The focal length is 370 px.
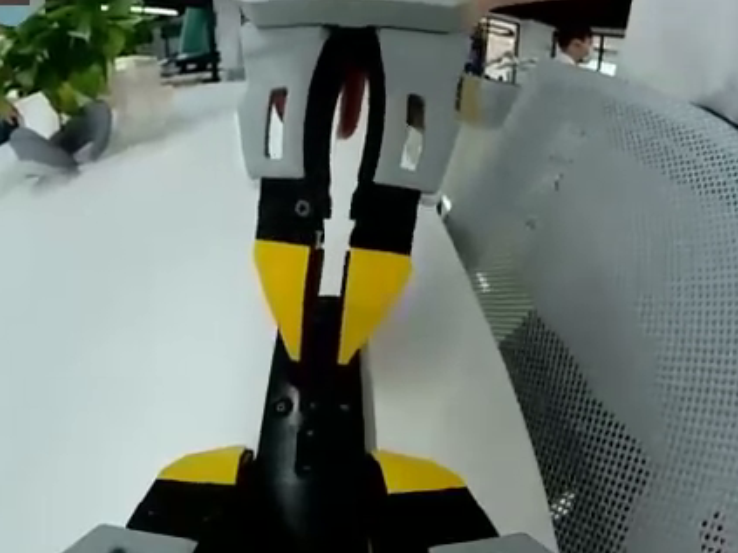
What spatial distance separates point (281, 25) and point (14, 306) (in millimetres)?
240

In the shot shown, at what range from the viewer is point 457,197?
309mm

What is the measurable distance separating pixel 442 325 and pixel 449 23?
5.69 inches

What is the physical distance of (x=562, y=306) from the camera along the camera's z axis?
21.7 cm

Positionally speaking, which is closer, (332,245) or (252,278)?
(252,278)

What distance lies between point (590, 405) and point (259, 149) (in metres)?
0.222

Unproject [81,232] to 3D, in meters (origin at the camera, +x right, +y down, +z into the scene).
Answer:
(-0.242, -0.036, 0.242)

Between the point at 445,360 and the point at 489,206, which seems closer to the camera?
the point at 445,360

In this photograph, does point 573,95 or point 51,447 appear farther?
point 573,95

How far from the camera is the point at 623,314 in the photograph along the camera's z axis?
17.6 cm

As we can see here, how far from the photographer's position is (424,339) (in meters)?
0.185

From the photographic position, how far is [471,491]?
0.390 ft

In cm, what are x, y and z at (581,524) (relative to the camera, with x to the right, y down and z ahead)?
(12.6, 13.8, 14.8)

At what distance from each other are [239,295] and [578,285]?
0.679 ft

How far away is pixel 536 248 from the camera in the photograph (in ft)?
0.786

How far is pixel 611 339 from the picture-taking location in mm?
182

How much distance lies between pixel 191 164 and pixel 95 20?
0.310m

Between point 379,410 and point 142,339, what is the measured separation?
12.4cm

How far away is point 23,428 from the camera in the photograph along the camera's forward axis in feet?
0.332

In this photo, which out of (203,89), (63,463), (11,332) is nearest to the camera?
(63,463)

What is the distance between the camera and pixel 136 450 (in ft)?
0.371

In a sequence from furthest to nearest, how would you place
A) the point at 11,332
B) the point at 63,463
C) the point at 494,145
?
the point at 494,145 > the point at 11,332 > the point at 63,463

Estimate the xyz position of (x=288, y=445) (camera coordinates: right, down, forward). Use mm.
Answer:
(-24, 55, 108)
